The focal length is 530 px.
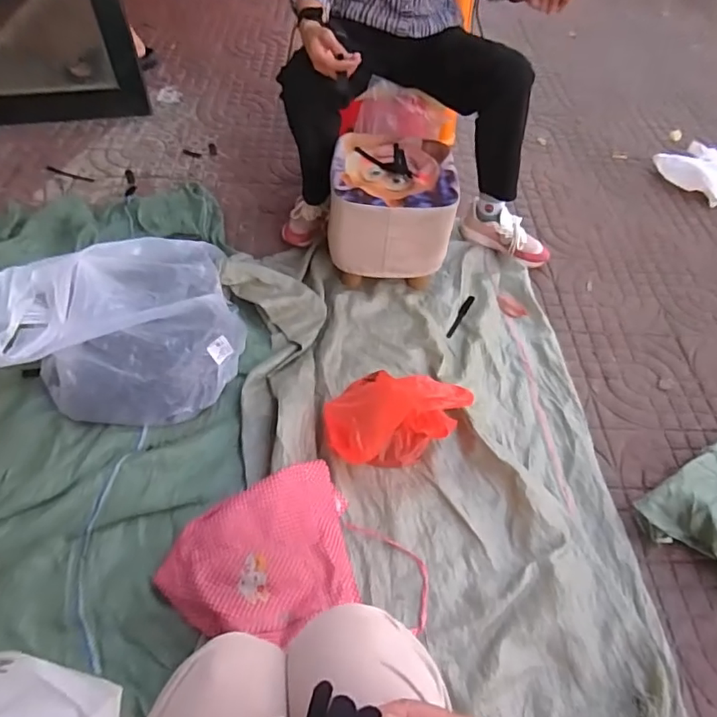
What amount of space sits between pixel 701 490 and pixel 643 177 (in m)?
1.007

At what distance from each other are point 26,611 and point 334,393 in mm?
559

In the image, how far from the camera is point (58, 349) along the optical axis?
0.914 metres

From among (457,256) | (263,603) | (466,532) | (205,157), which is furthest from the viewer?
(205,157)

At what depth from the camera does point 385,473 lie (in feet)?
3.044

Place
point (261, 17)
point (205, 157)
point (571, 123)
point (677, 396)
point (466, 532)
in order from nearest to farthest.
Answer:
point (466, 532), point (677, 396), point (205, 157), point (571, 123), point (261, 17)

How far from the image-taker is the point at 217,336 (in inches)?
38.03

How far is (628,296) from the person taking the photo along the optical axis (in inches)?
47.37

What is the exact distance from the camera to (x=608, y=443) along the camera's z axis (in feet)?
3.239

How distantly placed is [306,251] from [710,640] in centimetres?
100.6

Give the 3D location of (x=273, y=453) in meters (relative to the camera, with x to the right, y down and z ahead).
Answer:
(-0.135, 0.151, 0.863)

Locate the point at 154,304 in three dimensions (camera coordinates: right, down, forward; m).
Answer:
(-0.362, -0.097, 0.948)

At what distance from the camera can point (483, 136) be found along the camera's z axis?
3.623ft

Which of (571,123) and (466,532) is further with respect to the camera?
(571,123)

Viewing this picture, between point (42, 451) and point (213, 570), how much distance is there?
0.385 meters

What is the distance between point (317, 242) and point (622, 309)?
0.709 meters

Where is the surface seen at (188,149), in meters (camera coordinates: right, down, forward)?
(-0.469, -0.576, 1.445)

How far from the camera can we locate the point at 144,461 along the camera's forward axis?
887mm

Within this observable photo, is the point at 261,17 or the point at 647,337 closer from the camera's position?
the point at 647,337

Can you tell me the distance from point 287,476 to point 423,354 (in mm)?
379

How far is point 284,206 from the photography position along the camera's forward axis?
133.8cm

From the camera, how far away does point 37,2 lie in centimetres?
160.5

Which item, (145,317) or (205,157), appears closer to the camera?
(145,317)
